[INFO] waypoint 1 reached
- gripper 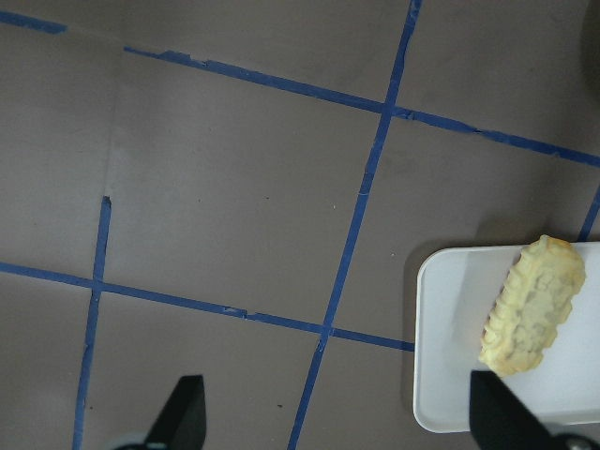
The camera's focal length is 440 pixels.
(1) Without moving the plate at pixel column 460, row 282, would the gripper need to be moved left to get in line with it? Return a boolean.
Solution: False
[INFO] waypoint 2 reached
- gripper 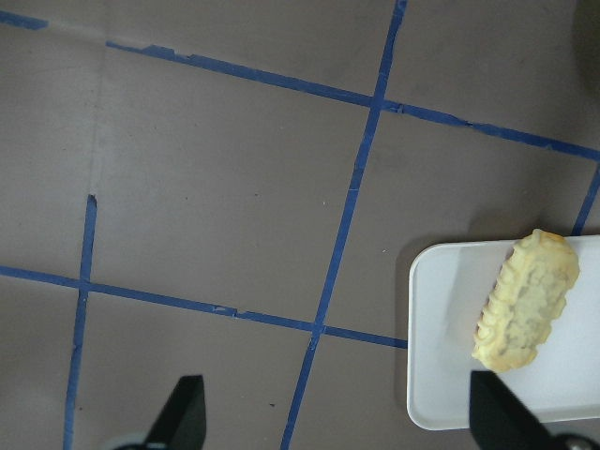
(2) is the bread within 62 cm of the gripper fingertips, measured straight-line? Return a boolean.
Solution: True
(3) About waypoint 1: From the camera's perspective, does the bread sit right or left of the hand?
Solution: Right.
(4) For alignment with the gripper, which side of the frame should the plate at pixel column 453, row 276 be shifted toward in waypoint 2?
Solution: Left.
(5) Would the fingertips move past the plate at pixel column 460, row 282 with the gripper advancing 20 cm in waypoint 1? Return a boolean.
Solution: False
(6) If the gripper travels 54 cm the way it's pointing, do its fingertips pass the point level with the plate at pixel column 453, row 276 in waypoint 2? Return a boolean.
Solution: True
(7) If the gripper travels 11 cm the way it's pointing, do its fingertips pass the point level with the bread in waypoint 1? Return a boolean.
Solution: False
